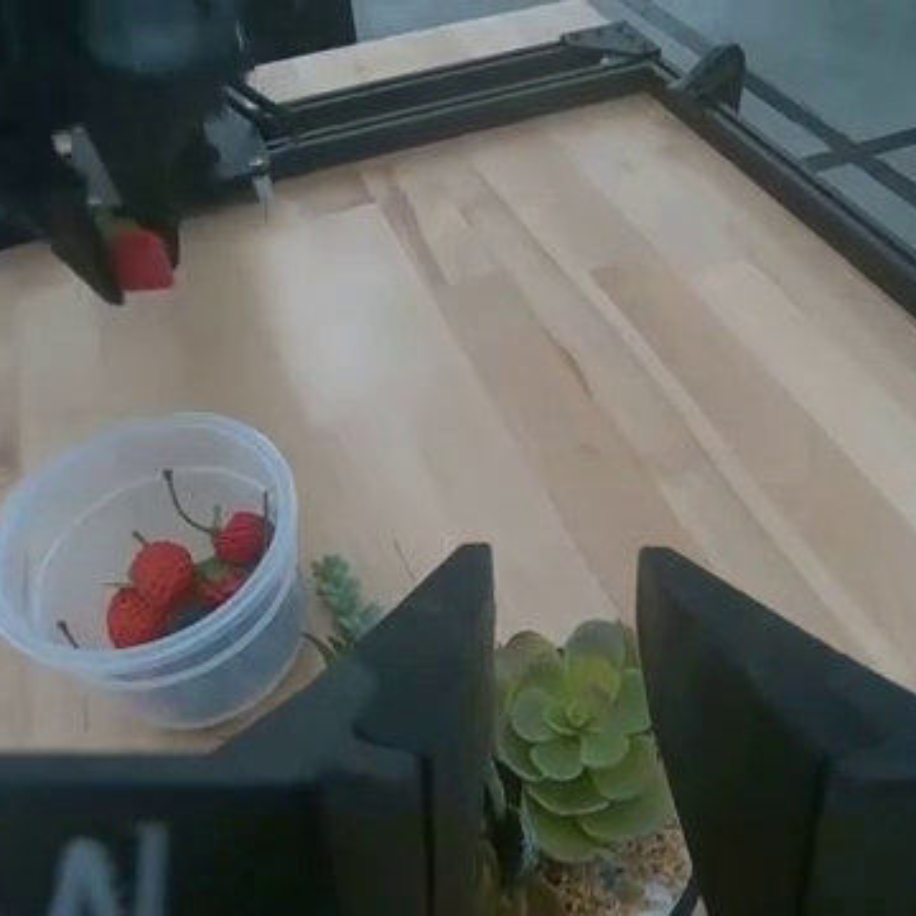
**Question:** The small round white-translucent plastic tupperware at <59, 545> is how far from the camera?
1: 104.4 centimeters
2: 30.0 centimeters
3: 55.9 centimeters
**Answer:** 2

**Question:** The plant at <576, 741> is how far from the camera?
1: 23.4 centimeters
2: 40.6 centimeters
**Answer:** 1

**Question:** For the gripper to line up with the plant at <576, 741>, what vertical move in the gripper's frame is needed?
1: down by 10.2 centimeters
2: up by 10.2 centimeters
**Answer:** 1

**Question:** For the next grasp on the small round white-translucent plastic tupperware at <59, 545>, shift left or shift right?
1: left
2: right
**Answer:** 1

